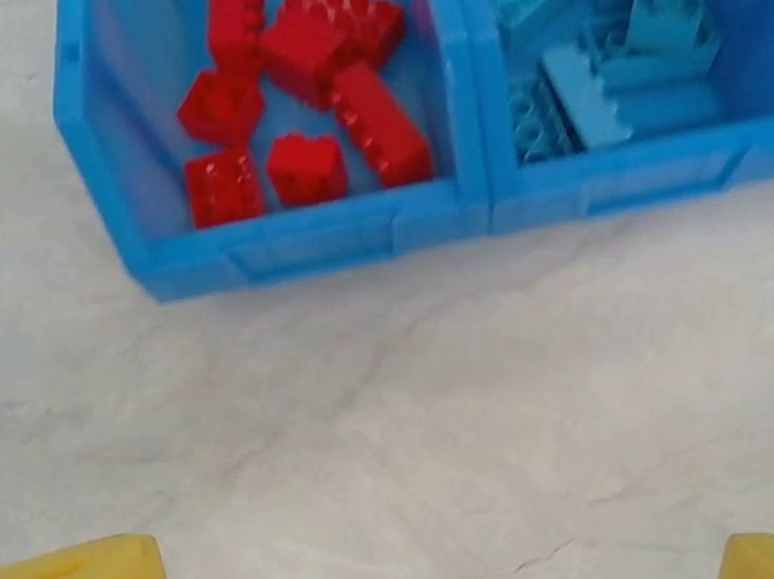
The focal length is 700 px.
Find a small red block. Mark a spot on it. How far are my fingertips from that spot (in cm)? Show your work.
Where the fingertips would meet: pixel (442, 571), depth ≈ 9.3 cm
Small red block: pixel (224, 190), depth ≈ 33.0 cm
Ahead = object depth - fingertip depth = 33.0 - 9.3 = 23.7 cm
Right of the fingertips ≈ -10.2 cm
Down from the fingertips ≈ -9.1 cm
Total distance = sqrt(ahead^2 + right^2 + down^2) = sqrt(23.7^2 + (-10.2)^2 + (-9.1)^2) = 27.4 cm
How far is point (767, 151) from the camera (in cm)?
29.4
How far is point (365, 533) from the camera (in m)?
0.29
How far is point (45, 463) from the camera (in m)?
0.31
